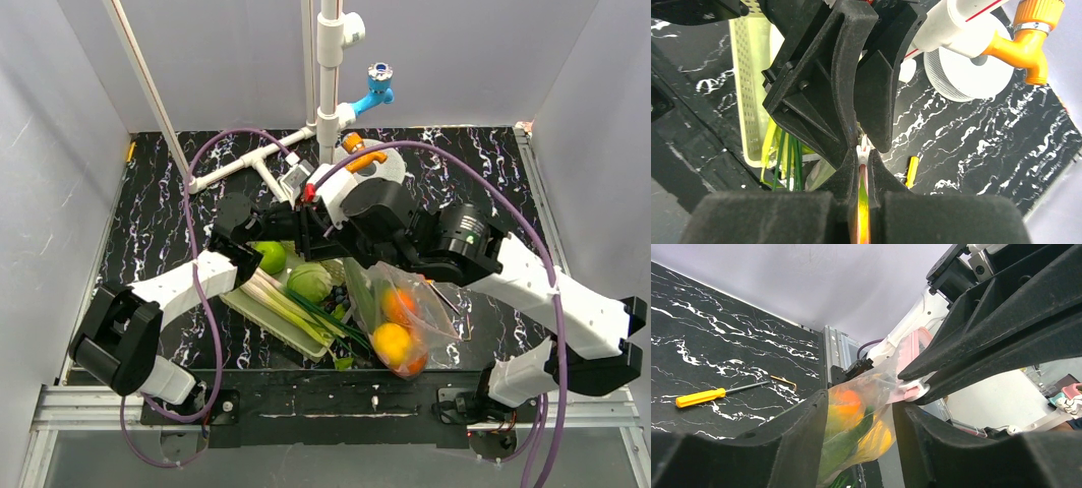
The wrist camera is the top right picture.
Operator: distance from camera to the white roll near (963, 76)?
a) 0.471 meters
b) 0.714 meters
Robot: a
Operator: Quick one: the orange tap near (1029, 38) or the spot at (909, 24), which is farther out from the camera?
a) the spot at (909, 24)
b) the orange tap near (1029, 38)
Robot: b
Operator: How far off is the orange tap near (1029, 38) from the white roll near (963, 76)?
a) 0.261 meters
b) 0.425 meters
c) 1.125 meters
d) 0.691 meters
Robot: a
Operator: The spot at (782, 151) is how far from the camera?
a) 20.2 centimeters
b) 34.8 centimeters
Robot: b
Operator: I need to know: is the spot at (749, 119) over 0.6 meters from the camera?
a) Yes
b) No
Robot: b
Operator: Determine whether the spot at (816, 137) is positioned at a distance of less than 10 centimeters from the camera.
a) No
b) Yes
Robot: a
